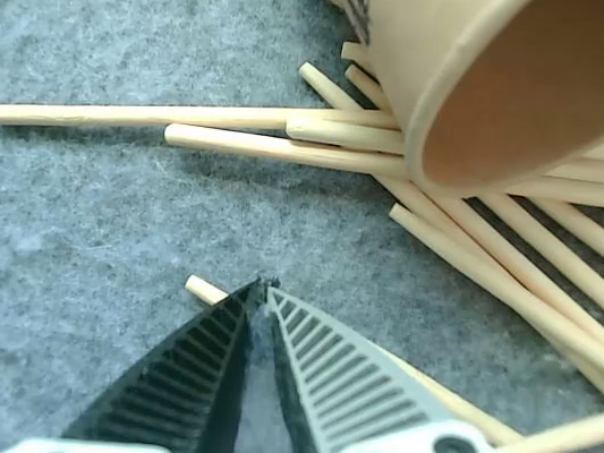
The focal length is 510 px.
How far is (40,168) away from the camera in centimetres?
14.4

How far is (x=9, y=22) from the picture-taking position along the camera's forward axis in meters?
0.148

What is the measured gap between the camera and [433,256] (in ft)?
0.448

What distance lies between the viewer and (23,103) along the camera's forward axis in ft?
0.478

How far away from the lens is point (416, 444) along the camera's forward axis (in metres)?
0.075

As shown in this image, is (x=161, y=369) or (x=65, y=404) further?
(x=65, y=404)

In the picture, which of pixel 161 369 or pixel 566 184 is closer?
pixel 161 369

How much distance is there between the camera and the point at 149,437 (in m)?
0.082

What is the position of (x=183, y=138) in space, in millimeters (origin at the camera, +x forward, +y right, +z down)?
(136, -32, -23)

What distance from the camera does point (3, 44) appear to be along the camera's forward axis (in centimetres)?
14.7

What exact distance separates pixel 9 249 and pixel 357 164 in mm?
99

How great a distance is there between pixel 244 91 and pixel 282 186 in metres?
0.029

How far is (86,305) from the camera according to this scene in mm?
140

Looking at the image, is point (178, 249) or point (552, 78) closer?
point (552, 78)

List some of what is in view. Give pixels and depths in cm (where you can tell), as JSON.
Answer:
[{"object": "paper cup", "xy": [496, 48]}, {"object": "grey carpet", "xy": [53, 241], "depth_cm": 14.2}]

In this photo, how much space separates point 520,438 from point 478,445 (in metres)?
0.064

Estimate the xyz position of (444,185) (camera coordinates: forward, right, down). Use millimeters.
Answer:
(109, 30, -9)

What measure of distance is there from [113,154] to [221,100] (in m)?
0.034
